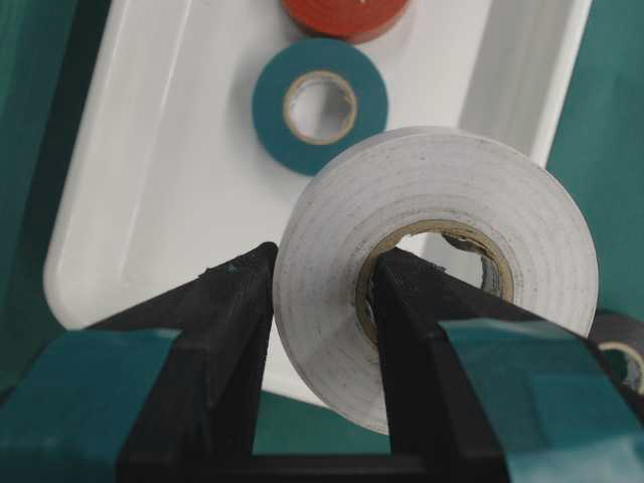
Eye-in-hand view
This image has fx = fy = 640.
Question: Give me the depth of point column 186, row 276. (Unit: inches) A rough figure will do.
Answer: Roughly 14 in.

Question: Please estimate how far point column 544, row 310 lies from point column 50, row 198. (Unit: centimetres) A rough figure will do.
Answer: Straight line: 30 cm.

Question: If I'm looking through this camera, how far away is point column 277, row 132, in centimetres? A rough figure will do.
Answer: It's roughly 33 cm from the lens.

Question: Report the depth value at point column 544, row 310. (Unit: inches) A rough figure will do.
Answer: Around 6 in.

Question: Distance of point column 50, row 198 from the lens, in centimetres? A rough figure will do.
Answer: Maybe 36 cm.

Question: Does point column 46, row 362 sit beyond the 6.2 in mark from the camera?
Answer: No

